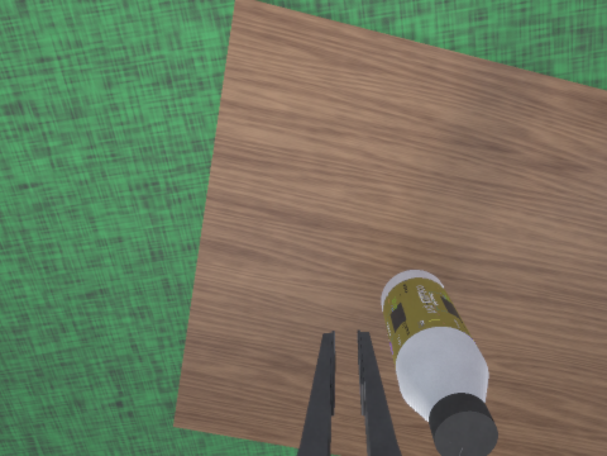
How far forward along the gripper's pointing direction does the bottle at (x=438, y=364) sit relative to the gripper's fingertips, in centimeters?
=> 9.7 centimeters
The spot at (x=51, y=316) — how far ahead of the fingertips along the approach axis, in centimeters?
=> 20.8 centimeters
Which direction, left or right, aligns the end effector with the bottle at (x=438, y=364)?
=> Right
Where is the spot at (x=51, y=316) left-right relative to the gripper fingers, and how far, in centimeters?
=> Left 22.8 centimeters
